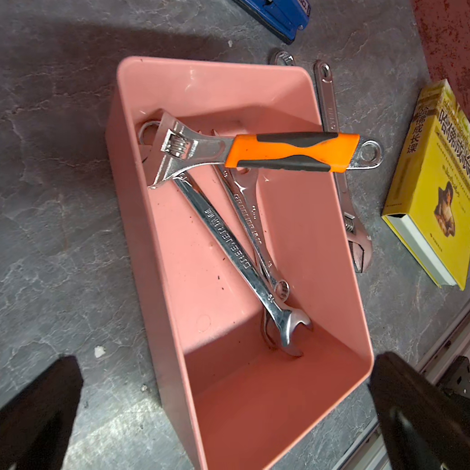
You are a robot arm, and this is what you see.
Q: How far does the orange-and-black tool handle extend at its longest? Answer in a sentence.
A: The longest visible dimension of the orange-and-black tool handle is 0.094 m.
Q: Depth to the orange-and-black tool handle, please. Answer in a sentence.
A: The orange-and-black tool handle appears at a camera distance of 0.230 m.
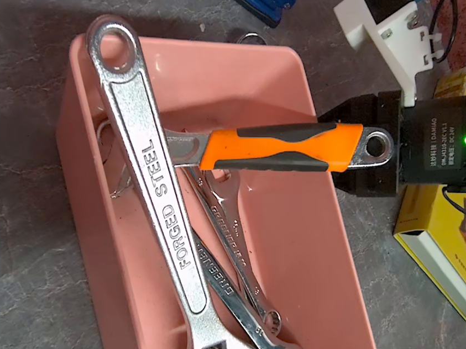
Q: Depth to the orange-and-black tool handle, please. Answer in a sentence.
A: The orange-and-black tool handle appears at a camera distance of 0.231 m.
